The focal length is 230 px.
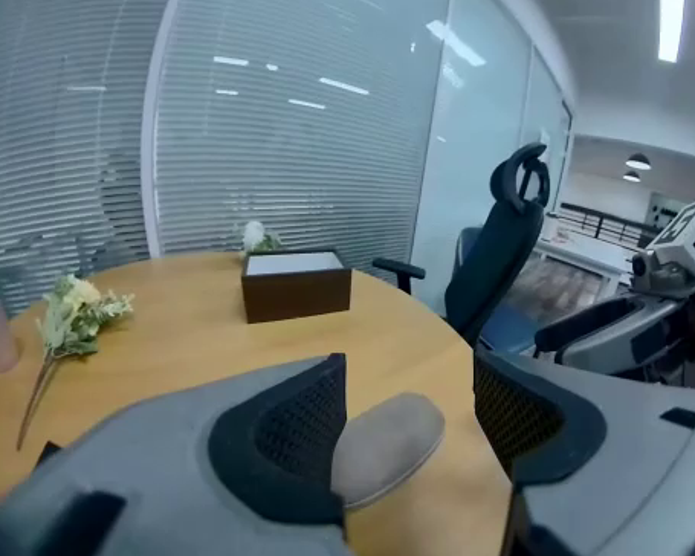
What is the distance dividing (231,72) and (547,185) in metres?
0.954

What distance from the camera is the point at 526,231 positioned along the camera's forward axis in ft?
1.027

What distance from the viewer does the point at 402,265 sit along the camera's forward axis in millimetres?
977

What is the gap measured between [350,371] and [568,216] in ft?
13.646

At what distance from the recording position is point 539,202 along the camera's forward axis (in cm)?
42.1

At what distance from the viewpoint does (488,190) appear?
1.303 meters

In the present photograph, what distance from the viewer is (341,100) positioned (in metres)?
0.691

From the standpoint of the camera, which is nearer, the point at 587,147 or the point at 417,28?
the point at 417,28

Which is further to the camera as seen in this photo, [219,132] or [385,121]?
[385,121]

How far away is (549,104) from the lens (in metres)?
1.325

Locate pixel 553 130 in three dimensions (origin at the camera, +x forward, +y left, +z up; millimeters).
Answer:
(1556, -2221, 1599)

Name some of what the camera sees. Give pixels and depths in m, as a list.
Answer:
- case [385,446]: 0.195 m

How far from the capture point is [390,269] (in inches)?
38.51

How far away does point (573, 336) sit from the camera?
155 millimetres

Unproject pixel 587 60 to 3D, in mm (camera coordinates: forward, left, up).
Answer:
(1176, -3173, 2981)

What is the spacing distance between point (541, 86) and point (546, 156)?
2.591 feet

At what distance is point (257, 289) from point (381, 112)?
818mm

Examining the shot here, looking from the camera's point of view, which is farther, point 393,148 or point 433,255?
point 433,255
